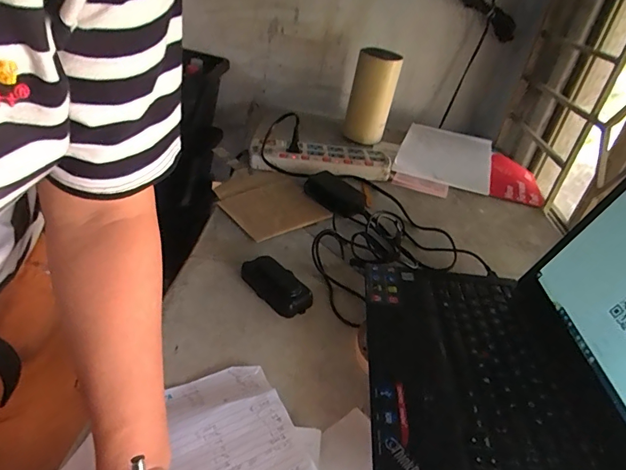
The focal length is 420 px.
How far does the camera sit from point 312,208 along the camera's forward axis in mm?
707

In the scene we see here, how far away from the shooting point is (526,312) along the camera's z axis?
0.500 meters

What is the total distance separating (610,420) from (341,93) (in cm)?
93.0

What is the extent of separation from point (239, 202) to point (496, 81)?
0.729 meters

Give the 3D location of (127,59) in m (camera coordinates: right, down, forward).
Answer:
(-0.105, -0.099, 0.236)

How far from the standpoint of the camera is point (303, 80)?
111.1 centimetres

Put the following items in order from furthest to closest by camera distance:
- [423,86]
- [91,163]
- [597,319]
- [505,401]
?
[423,86] → [597,319] → [505,401] → [91,163]

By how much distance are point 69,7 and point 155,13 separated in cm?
5.0

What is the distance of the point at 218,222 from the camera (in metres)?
0.657

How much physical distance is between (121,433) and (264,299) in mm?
258

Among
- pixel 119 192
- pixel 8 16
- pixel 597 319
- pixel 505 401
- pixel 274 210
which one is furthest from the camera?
pixel 274 210

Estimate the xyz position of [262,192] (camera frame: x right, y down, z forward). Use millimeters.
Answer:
(-89, -76, 733)

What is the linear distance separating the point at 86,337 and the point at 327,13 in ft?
3.097

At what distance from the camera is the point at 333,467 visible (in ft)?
1.191

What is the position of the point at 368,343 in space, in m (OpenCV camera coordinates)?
(0.059, 0.115, 0.444)

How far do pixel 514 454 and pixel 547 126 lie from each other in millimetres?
778

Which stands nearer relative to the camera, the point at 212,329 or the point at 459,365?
the point at 459,365

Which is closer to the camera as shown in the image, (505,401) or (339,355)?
(505,401)

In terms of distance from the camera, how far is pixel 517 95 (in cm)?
96.9

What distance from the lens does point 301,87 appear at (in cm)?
111.9

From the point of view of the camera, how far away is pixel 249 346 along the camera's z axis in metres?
0.467

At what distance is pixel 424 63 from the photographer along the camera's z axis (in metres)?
1.034

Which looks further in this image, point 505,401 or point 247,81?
point 247,81
